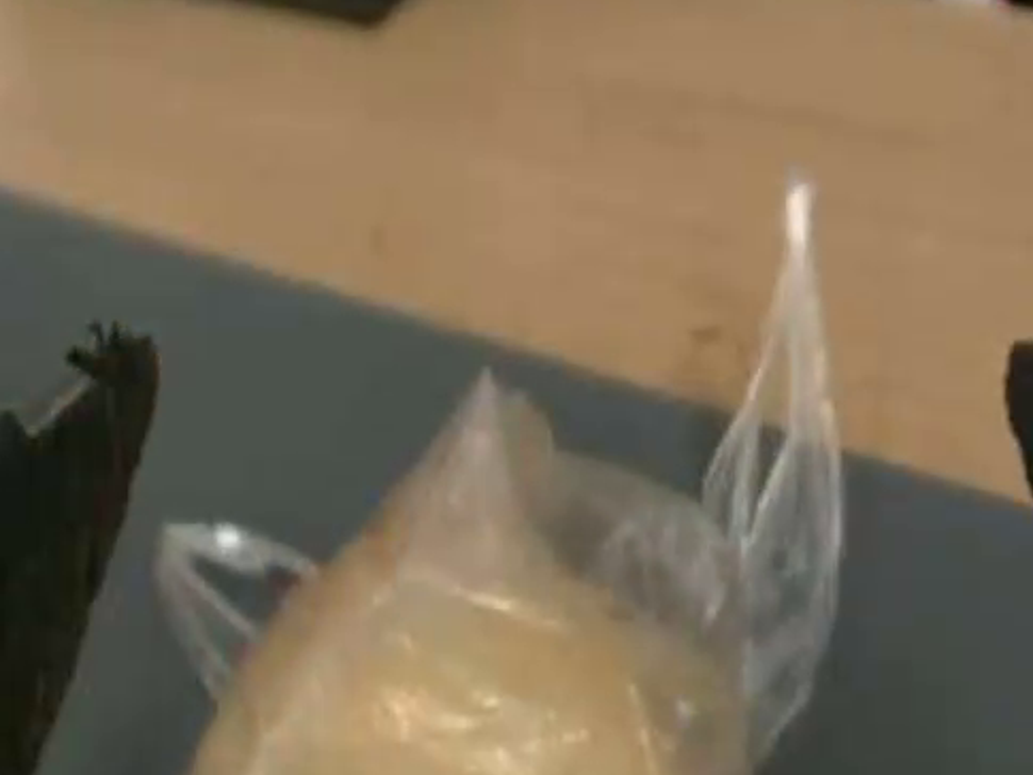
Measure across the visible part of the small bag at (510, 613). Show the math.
Physical size ≈ 13.8 cm
Endpoints: (167, 613), (833, 613)
Size in pixels = 833 - 167 = 666 px
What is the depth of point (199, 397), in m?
0.268
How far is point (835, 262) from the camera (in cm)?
30.4
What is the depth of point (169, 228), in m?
0.325
